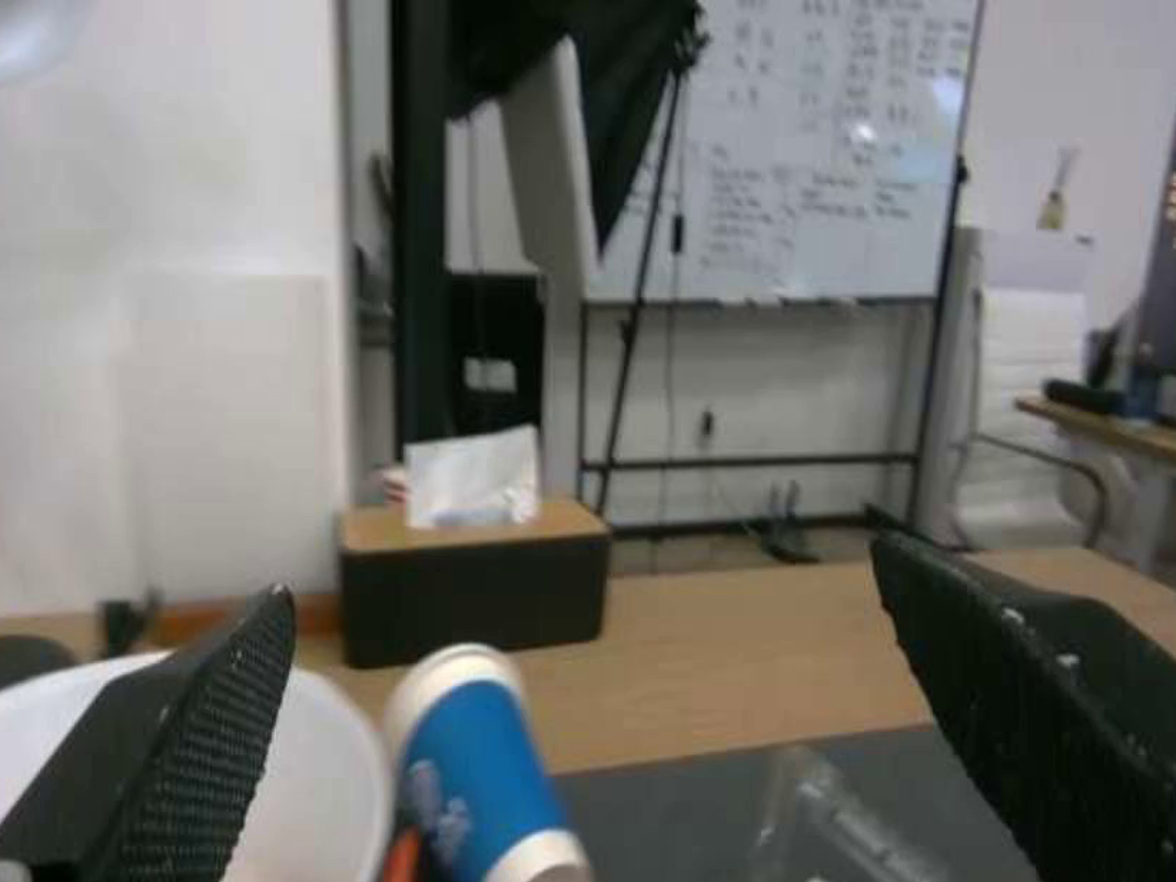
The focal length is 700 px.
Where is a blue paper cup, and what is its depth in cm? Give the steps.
Position in the image: (479, 798)
Edges: (424, 832), (552, 785)
Size in the image = √((552 - 424)² + (832 - 785)²) = 136 px
Actual size ≈ 6.4 cm
Depth = focal length × actual size / size in the image = 700 × 6.4 / 136 = 32.9 cm
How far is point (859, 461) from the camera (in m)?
2.956
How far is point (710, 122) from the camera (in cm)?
238.1
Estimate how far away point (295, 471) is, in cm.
56.3
